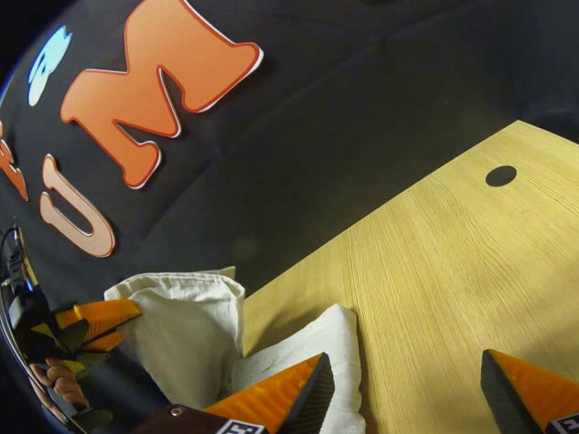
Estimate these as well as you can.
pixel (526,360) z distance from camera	16.5 centimeters
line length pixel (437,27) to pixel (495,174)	29.6 centimeters
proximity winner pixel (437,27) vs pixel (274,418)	pixel (274,418)
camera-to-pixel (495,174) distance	37.6 centimeters
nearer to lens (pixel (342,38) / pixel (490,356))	pixel (490,356)
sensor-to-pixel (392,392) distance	26.1 centimeters
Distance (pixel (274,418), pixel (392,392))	25.0 centimeters
